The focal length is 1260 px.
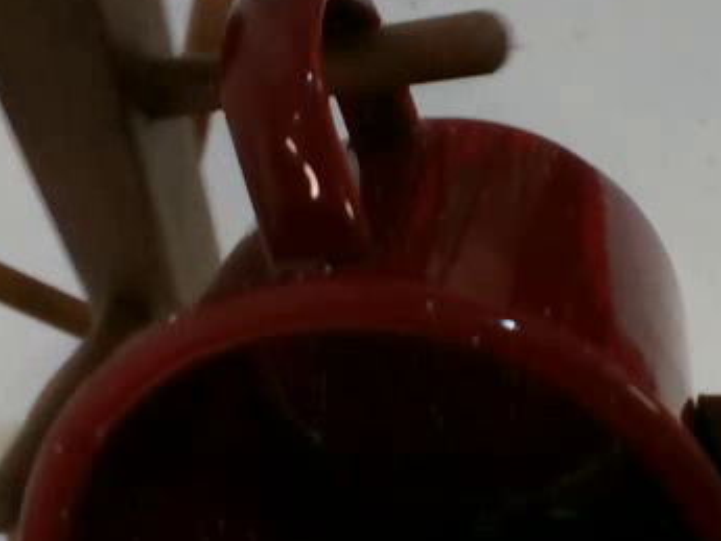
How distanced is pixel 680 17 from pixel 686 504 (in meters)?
0.449

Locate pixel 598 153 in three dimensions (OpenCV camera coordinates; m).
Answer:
(0.099, -0.049, 0.520)

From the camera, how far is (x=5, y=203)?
510mm

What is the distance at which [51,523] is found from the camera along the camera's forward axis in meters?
0.149

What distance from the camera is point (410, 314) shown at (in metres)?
0.127

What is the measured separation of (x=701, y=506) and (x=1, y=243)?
1.346 feet

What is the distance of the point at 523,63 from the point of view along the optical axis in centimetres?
53.8

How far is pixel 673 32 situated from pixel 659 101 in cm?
3.7

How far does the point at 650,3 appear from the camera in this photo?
551mm

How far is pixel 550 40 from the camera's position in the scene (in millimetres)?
543

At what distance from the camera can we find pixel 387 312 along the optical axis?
127 mm

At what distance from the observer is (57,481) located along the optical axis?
0.146 metres

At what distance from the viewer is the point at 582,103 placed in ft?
1.740

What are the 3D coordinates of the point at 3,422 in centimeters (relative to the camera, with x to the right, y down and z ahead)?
(-12.9, 5.5, 47.5)

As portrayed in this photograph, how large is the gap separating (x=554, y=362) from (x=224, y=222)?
388 millimetres

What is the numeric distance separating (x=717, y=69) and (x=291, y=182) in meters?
0.441

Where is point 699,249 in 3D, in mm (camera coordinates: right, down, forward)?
(137, -8, 502)

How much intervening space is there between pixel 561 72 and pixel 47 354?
0.785ft
